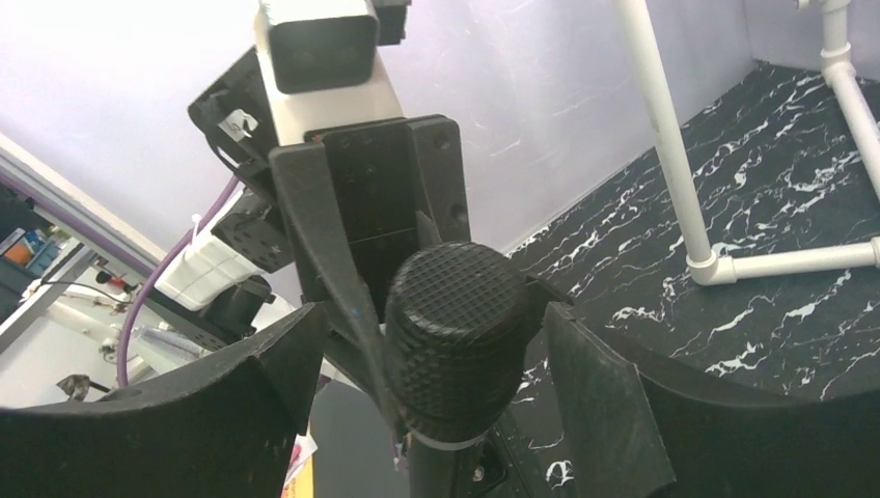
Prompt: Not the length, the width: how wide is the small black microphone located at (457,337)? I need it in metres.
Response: about 0.039m

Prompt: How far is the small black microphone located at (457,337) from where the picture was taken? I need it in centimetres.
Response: about 11.0cm

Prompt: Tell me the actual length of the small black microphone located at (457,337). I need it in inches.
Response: about 2.4in

